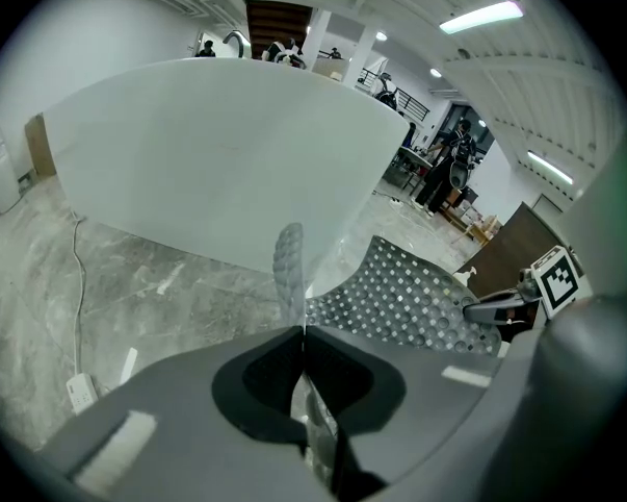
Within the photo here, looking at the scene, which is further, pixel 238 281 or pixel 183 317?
pixel 238 281

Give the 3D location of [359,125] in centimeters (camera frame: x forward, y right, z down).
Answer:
(24.4, 8.9, -23.5)

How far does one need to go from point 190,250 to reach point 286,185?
1.417 feet

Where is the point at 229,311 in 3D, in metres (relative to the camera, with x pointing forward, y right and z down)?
(0.411, -0.248, 0.182)

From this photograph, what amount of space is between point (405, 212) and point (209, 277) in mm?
2122

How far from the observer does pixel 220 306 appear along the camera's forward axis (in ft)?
1.346

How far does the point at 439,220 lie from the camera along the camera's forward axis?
109.32 inches

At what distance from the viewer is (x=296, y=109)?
0.224 meters

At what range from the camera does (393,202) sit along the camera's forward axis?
1.916 meters

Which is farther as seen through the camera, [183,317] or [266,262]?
[266,262]

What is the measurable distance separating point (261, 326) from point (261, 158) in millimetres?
439

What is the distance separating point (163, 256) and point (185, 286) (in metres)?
0.164

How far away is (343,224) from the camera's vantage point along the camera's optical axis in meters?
0.414

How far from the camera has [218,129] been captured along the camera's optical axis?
0.233 metres

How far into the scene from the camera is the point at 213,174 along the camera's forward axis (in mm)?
299

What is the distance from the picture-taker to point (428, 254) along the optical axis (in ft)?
4.137

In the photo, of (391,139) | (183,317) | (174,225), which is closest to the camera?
(391,139)
